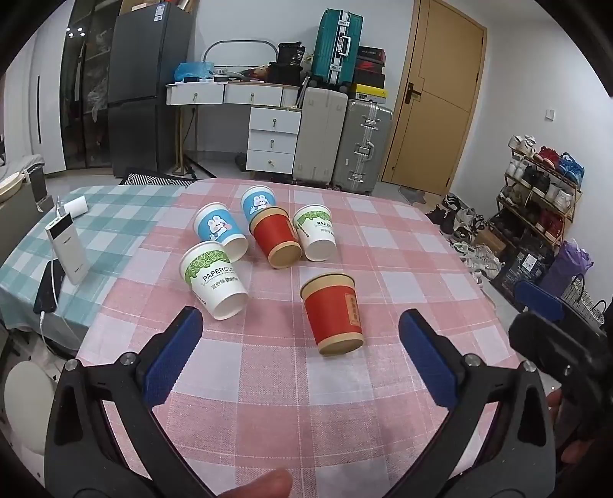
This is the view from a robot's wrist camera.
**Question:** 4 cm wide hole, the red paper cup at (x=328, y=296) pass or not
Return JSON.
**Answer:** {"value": false}

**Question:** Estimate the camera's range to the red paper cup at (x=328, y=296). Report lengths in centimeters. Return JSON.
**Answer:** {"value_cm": 26.5}

